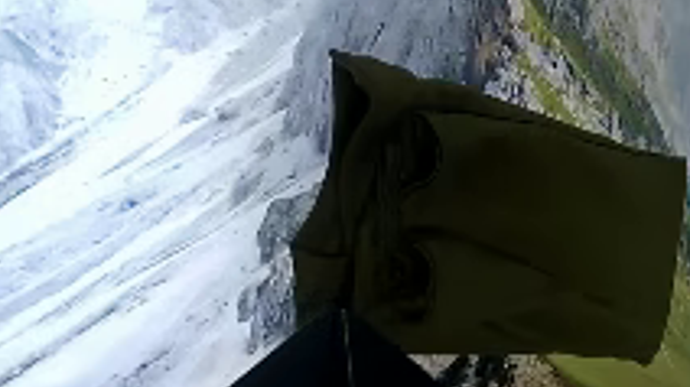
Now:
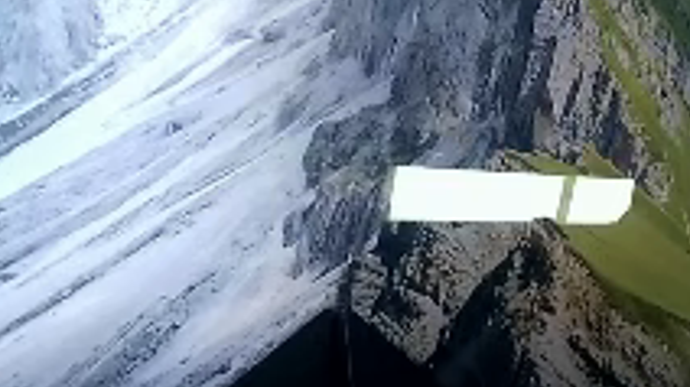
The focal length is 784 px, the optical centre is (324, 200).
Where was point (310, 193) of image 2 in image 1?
[265, 268]
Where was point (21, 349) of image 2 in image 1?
out of view
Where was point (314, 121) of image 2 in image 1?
[268, 197]
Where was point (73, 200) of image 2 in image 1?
[26, 276]
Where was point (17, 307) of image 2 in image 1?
out of view
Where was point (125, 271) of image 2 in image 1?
[79, 347]
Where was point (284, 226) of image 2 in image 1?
[239, 301]
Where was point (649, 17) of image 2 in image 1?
[591, 97]
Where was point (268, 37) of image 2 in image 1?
[223, 116]
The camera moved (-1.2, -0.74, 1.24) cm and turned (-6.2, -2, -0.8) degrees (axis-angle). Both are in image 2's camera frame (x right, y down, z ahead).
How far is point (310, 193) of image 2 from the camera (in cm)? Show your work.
In image 1: (265, 268)
Lens distortion: small
Corrected for the turn = (265, 268) rotated by (6.2, 2, 0.8) degrees = (292, 182)
Disparity in x = 292 - 310 = -18 px
Pixels from centre = 292 - 324 = -32 px
Depth = (focal length · move right - pixels from centre · move ahead) / disparity = (784 · (-1.2) - (-32) · 1.24) / (-18) = (-940.8 - (-39.68)) / (-18) = -901.12 / (-18) = 50.1 cm
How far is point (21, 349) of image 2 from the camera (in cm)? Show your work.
In image 1: out of view, so can't triangulate
Depth by eye ≈ 43.4 cm
